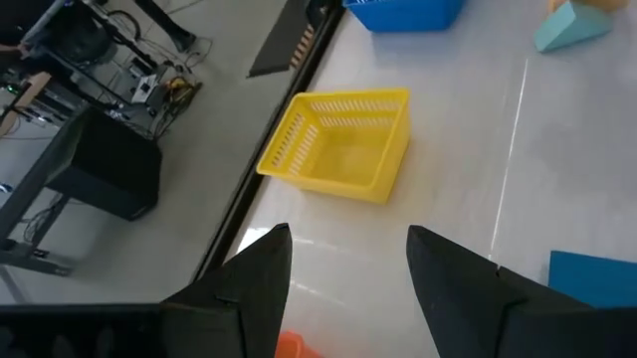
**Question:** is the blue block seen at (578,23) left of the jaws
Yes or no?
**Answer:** No

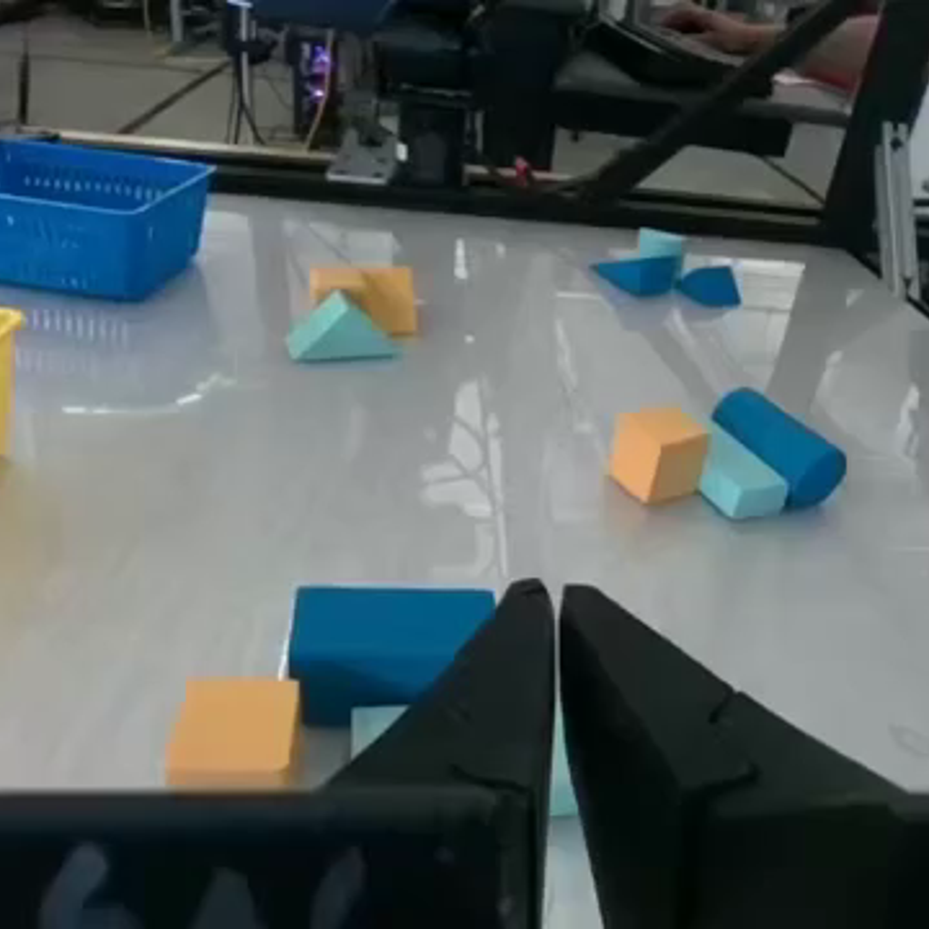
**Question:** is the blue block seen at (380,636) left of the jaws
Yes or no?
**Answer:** Yes

